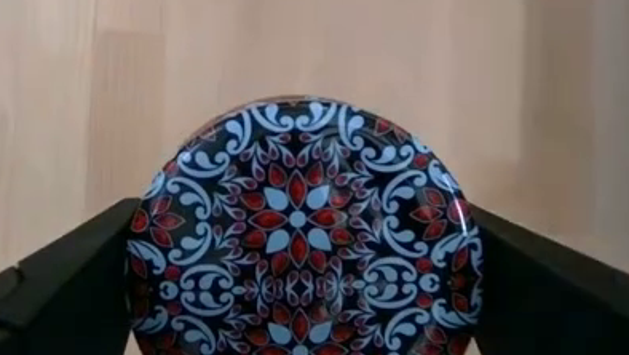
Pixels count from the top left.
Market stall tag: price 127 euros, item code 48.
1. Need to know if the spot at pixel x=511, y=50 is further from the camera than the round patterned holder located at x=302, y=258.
yep
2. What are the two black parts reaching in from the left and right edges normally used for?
Gripping and holding objects
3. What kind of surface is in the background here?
It is a pale, light-brown surface that looks like wood.
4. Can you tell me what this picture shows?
A shiny round object decorated with red and pale blue floral patterns on a dark background sits between two black gripper fingers, over a light wood-like surface.
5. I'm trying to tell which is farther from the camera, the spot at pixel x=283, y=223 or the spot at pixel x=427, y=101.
The spot at pixel x=427, y=101 is the farther one.
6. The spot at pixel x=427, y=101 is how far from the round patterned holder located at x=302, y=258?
It comes to 279 millimeters.
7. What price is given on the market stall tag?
127 euros
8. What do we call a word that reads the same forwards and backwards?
It is called a palindrome.
